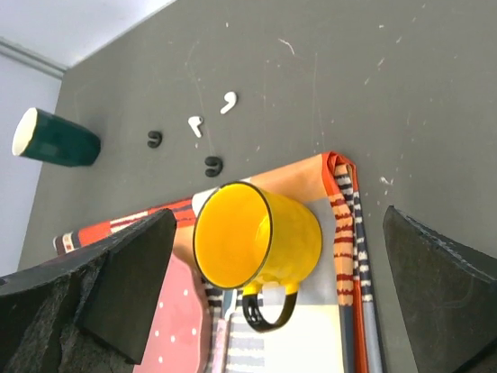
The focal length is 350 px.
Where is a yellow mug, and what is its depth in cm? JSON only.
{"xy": [257, 239], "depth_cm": 36.2}
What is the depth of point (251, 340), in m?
0.349
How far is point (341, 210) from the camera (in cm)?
31.8
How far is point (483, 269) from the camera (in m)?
0.086
